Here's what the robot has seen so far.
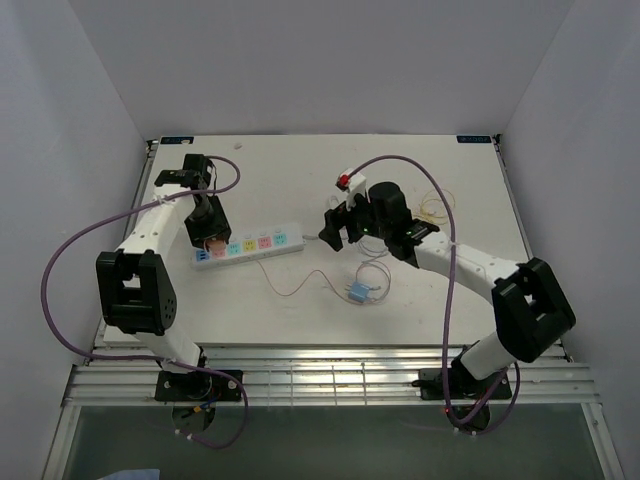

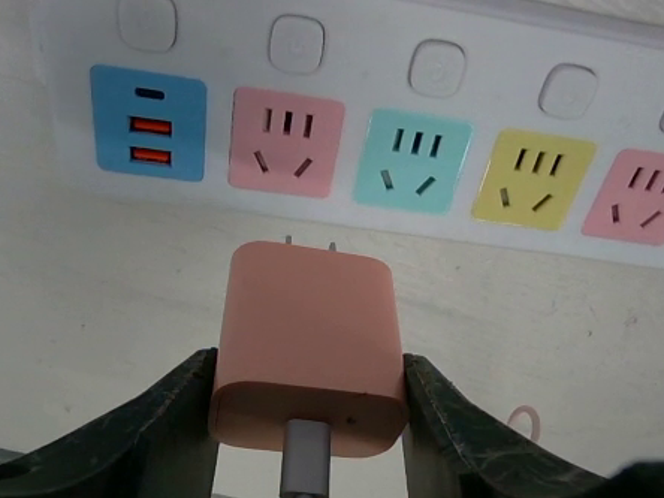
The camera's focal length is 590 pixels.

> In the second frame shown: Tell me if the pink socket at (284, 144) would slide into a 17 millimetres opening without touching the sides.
No.
